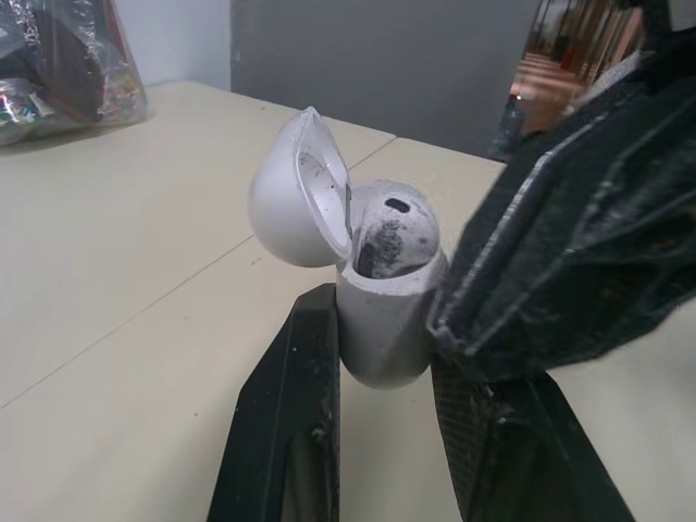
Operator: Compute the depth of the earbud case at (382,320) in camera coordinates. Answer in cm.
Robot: about 7.1 cm
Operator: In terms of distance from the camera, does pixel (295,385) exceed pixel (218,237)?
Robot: no
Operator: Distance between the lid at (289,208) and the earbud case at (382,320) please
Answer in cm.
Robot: about 2.4 cm
